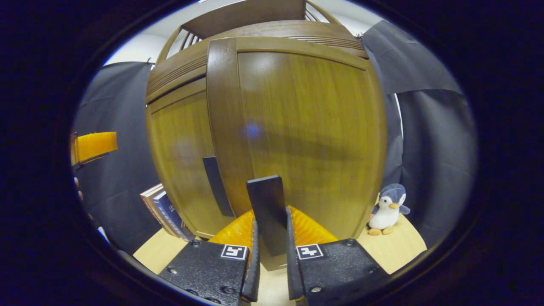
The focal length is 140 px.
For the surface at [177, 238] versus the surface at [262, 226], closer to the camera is the surface at [262, 226].
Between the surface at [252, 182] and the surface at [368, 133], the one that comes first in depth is the surface at [252, 182].
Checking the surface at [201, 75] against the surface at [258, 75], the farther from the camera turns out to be the surface at [201, 75].
